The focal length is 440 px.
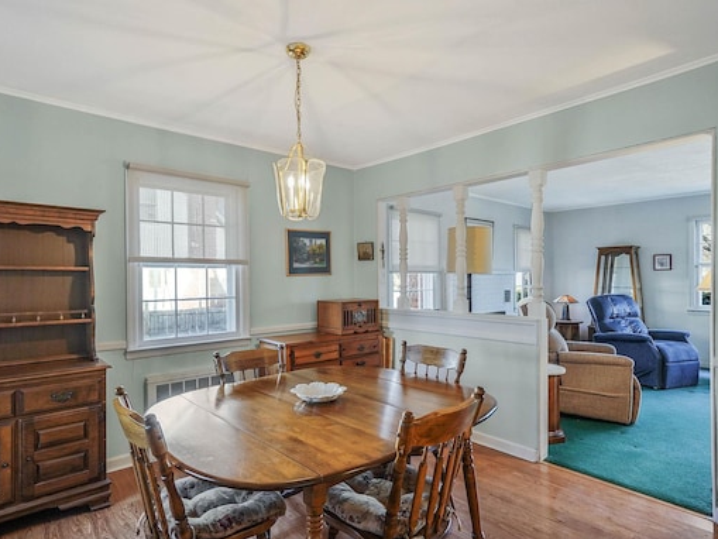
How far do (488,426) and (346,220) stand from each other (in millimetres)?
2428

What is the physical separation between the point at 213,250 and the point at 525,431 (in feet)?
9.40

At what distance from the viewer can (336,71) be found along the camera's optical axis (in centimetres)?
256

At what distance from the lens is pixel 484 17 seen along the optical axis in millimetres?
2089

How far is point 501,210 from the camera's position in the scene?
710 centimetres

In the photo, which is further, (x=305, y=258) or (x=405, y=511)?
(x=305, y=258)

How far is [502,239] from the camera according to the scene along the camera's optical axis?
7.09m

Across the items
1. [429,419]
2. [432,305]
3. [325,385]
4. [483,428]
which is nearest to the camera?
[429,419]

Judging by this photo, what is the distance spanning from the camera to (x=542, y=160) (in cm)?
330

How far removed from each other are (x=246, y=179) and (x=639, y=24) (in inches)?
113

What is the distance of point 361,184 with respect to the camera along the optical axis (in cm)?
472

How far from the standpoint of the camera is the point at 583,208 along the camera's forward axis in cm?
783

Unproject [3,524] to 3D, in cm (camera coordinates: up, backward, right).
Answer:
(-144, -233, -202)

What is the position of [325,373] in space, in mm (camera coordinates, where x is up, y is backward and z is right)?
(-661, -2763, -221)

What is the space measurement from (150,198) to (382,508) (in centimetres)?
275

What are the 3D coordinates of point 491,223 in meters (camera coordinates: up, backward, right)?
(0.70, -6.87, 2.01)

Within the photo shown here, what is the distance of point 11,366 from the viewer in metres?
2.51

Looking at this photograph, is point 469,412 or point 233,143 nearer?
point 469,412

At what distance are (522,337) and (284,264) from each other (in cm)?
216

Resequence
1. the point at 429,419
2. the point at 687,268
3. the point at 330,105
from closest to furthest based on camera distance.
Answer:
1. the point at 429,419
2. the point at 330,105
3. the point at 687,268

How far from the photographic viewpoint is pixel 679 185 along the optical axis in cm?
615

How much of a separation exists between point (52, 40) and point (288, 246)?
2393mm
